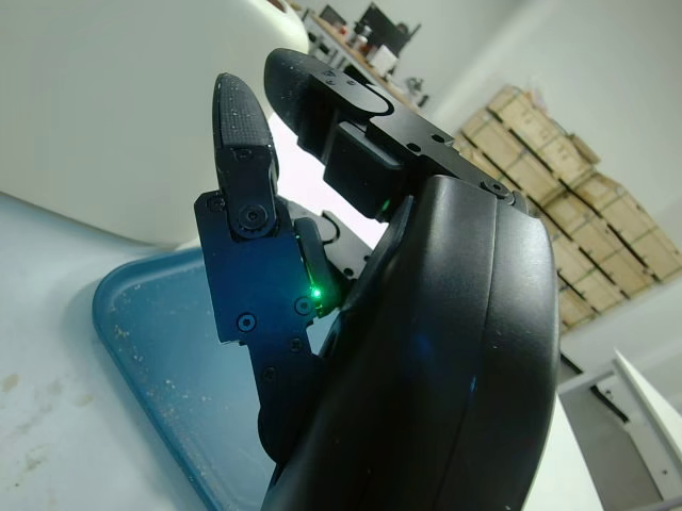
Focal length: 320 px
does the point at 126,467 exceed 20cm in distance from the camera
No.
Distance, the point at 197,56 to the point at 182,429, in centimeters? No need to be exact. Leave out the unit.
18
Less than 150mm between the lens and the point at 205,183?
No.
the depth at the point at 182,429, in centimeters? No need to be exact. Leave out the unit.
16
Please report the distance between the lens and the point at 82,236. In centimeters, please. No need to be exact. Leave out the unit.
20
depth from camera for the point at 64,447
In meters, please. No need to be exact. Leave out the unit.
0.13
